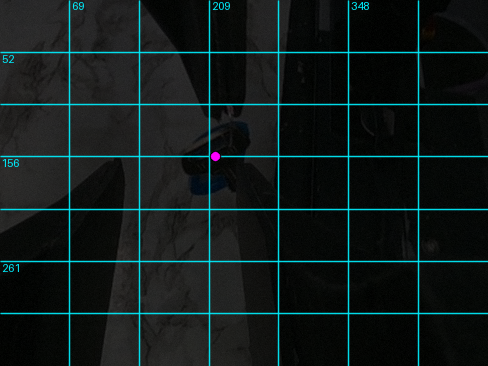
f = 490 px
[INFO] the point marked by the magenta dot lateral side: right
